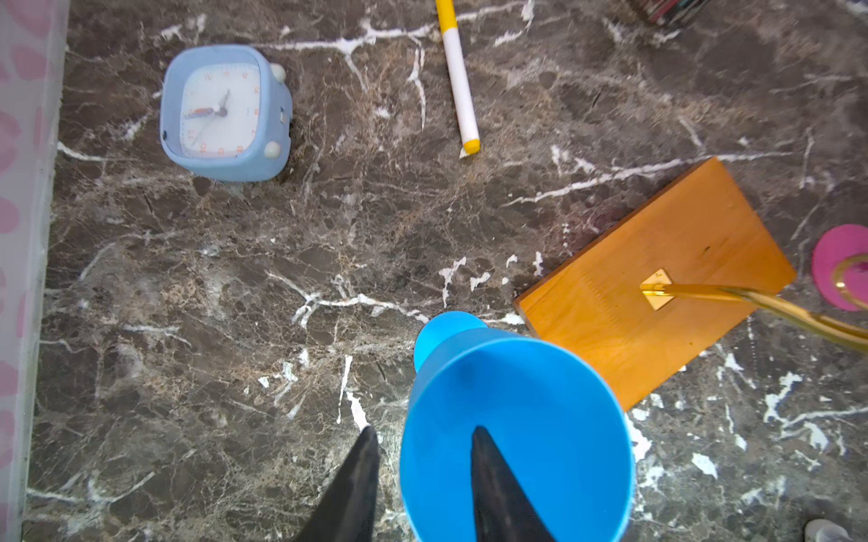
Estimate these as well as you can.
(1) Could you estimate how far the clock at (x=225, y=112) is from the fingertips of the gripper? Report lengths in cm. Roughly is fine.
Solution: about 27 cm
